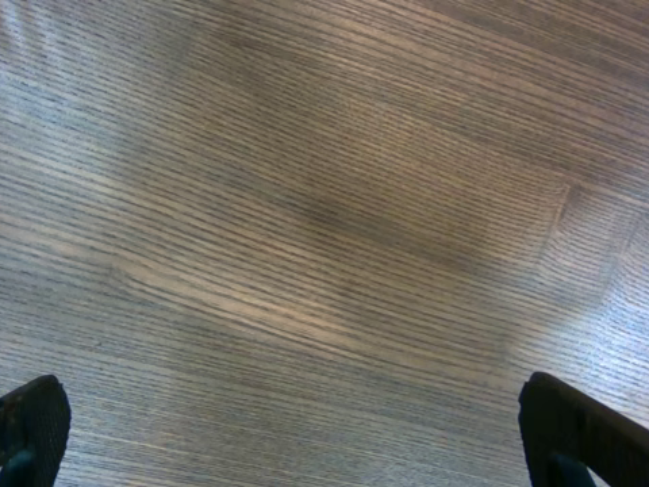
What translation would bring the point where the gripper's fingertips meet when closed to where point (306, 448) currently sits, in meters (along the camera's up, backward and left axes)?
(-0.050, -0.085, 0.001)

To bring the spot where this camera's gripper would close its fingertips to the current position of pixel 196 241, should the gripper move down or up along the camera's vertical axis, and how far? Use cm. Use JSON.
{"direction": "up", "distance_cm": 3.5}

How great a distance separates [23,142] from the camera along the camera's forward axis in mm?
148

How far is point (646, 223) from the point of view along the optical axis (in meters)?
0.20

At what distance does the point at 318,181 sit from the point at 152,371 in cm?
9.7

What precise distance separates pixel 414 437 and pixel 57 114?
0.622 feet

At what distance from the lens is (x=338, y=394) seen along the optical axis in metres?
0.18

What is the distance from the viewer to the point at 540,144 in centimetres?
18.8

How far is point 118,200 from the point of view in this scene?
156 mm

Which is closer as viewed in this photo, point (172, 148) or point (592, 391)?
point (172, 148)

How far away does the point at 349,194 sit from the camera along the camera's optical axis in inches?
6.84

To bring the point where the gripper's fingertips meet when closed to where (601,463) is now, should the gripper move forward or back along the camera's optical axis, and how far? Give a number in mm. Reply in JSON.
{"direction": "back", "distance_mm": 24}

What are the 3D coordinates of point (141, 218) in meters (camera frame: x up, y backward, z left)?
(0.009, -0.159, 0.068)

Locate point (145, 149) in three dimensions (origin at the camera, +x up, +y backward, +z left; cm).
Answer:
(3.4, -15.7, 6.6)

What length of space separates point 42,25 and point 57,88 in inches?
0.86

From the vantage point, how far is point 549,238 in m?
0.19

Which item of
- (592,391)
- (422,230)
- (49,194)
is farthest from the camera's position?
(592,391)

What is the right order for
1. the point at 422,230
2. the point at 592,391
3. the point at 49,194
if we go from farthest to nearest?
the point at 592,391 → the point at 422,230 → the point at 49,194

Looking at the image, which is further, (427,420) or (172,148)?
(427,420)

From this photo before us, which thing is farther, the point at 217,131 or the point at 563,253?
the point at 563,253

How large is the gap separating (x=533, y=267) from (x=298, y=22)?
13.9 centimetres

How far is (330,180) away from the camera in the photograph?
6.76 inches

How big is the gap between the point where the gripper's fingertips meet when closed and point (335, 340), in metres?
0.08

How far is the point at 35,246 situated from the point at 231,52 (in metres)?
0.10

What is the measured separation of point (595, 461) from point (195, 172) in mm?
141

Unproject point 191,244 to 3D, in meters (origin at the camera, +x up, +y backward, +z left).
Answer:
(0.000, -0.163, 0.050)

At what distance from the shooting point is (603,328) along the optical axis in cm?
20.3
